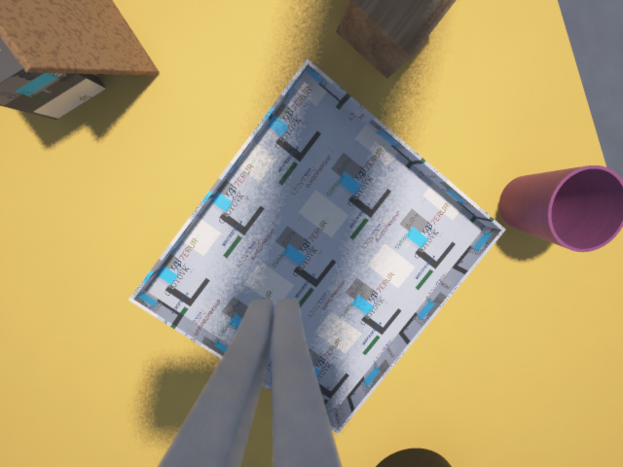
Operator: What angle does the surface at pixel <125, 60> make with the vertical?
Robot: 26°.
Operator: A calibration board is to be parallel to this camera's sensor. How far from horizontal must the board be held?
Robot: 11°.
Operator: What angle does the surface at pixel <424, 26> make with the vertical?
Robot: 90°.
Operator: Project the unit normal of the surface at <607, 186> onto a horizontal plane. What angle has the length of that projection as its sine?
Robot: 84°.
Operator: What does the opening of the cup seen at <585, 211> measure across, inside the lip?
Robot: 5.3 cm.
